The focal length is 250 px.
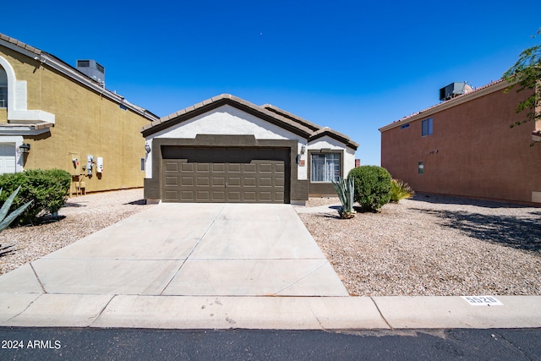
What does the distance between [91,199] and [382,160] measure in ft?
80.9

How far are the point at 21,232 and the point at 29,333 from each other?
5.15 meters

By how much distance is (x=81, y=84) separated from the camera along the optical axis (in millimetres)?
15289

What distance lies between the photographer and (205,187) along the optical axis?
11148 mm

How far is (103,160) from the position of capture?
677 inches

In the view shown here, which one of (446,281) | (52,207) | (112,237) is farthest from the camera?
(52,207)

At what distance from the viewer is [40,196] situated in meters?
6.75

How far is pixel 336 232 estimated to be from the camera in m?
6.71

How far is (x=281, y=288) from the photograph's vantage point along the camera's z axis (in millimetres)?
3715

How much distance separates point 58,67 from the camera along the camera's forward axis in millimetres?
13703

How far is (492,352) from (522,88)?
10.2 meters

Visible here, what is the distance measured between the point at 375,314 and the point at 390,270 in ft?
4.63

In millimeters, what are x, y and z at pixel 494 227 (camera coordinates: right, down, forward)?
(6755, 1425, 7551)

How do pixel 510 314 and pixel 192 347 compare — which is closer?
pixel 192 347

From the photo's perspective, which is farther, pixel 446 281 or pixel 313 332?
pixel 446 281

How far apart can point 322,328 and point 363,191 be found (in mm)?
7055

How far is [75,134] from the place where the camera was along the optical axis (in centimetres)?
1484

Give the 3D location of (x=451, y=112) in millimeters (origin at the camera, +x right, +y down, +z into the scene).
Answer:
(12198, -4549, 16875)

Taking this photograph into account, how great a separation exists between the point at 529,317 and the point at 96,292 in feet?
18.5

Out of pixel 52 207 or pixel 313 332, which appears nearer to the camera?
pixel 313 332

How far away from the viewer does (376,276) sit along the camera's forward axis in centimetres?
408

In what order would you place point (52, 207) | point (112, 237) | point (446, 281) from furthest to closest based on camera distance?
point (52, 207) > point (112, 237) > point (446, 281)

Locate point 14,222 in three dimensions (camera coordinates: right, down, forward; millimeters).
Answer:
(-6964, 1151, 6832)
